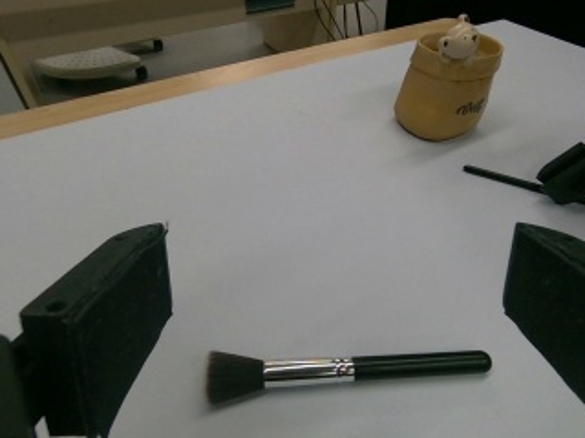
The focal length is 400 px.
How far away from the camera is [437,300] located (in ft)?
0.795

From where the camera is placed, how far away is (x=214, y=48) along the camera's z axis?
207.6 cm

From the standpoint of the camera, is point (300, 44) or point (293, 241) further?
point (300, 44)

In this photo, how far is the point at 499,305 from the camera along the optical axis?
0.786 feet

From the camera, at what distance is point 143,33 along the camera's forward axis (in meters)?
1.372

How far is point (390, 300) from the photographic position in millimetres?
243

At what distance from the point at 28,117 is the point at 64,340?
1.551ft

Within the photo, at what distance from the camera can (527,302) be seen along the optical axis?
0.089 m

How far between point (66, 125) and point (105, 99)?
0.096 metres

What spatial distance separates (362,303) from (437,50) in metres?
0.272

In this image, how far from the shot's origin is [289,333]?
0.741 ft

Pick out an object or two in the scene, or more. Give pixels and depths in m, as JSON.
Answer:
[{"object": "thick black makeup brush", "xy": [348, 367], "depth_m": 0.202}]

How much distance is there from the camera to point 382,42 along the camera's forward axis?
604 mm

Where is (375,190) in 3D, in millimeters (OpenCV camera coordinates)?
(67, -23, 318)

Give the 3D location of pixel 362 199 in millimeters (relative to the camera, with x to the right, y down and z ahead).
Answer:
(55, -15, 311)

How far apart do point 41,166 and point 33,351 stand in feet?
1.091

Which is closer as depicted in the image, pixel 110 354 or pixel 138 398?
pixel 110 354

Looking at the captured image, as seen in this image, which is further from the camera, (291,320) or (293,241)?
(293,241)
